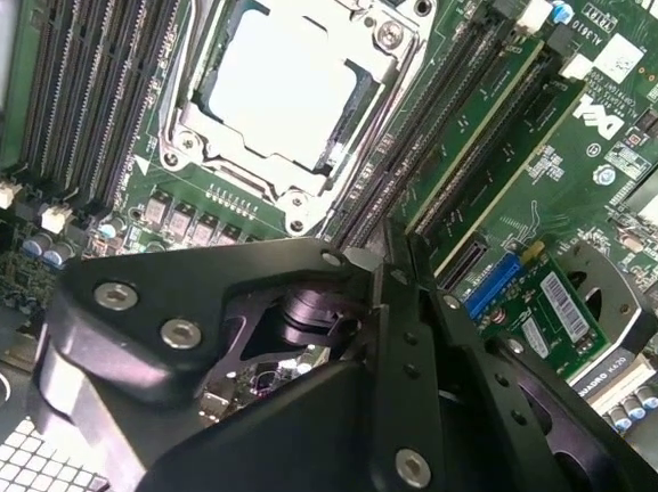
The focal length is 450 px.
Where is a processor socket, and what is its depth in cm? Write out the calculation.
Pixel: (298, 83)
Opposite edges: (209, 34), (382, 127)
Apparent size = √((382 − 209)² + (127 − 34)²) = 196 px
Actual size ≈ 6.7 cm
Distance from the camera = focal length × actual size ÷ apparent size = 450 × 6.7 ÷ 196 = 15.4 cm
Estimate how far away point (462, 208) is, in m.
0.17
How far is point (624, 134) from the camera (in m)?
0.17
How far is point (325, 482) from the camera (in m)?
0.06
